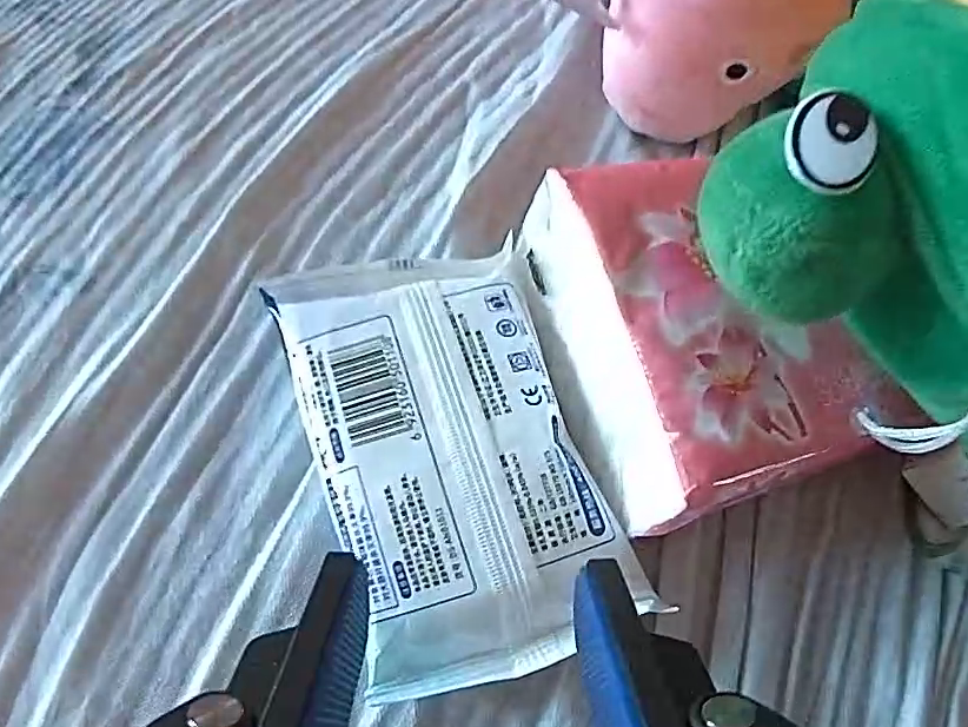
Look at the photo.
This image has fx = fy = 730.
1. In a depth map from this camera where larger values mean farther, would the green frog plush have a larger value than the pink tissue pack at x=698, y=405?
no
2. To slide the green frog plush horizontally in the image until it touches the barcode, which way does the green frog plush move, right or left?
left
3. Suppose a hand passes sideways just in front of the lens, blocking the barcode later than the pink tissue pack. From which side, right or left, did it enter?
right
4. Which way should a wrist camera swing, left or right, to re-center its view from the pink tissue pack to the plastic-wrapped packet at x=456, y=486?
left
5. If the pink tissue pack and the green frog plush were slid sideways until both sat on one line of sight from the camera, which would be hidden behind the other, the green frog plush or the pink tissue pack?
the pink tissue pack
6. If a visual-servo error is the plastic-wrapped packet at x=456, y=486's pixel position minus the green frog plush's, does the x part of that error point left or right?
left
